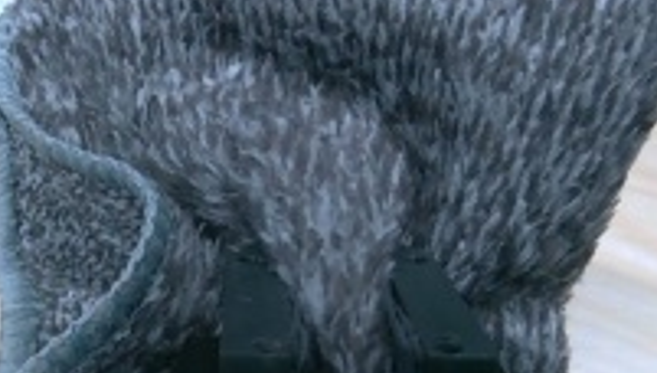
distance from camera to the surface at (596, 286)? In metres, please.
0.218 metres.
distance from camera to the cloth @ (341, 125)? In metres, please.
0.117 metres.
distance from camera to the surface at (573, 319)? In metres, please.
0.210 metres.
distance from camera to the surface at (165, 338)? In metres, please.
0.098 metres.
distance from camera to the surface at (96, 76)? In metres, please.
0.127 metres.
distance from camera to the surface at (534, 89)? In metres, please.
0.112 metres.
